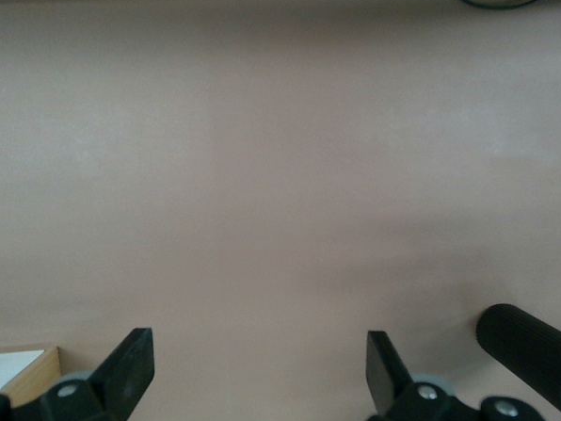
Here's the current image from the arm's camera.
The spot at pixel (234, 406) lies at roughly 62.1 cm from the camera.
The camera is separated from the spot at pixel (252, 151) by 57.4 cm.
The range from the camera to the spot at pixel (425, 380) is 63.1 cm.
From where the picture was taken, the spot at pixel (326, 315) is about 61.3 cm away.
The camera sees the spot at pixel (398, 293) at a depth of 61.7 cm.
The 3D distance between the spot at pixel (234, 406) and the spot at pixel (398, 293) comes to 33.8 cm.
The camera is separated from the spot at pixel (466, 180) by 60.2 cm.
In camera coordinates, the spot at pixel (87, 317) has a depth of 58.8 cm.
